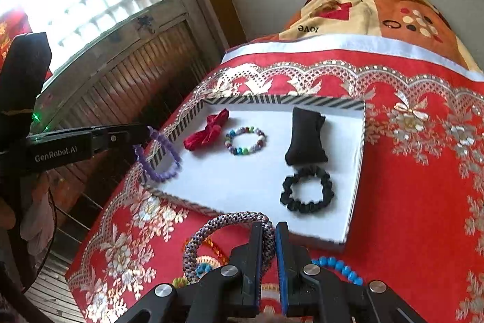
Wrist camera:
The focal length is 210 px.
Q: Pretend the robot grabs the red bow and brings it to the black scrunchie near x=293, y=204. Does the gripper carry it left or right in the frame? Return JSON.
A: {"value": "right"}
Q: To bring the black cushion near x=305, y=149 to the red bow, is the motion to the right or to the left in the image? Return JSON.
A: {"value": "left"}
Q: If the fingers spread to 3.8 inches, is the black scrunchie narrow enough for them? Return JSON.
A: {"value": true}
Q: Thinking about the red bow, would the black scrunchie need to go farther away from the camera or closer to the camera to end up in the same spot? Return JSON.
A: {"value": "farther"}
Q: As seen in the frame, should the red bow be carried up or down to reach the black scrunchie? Return JSON.
A: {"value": "down"}
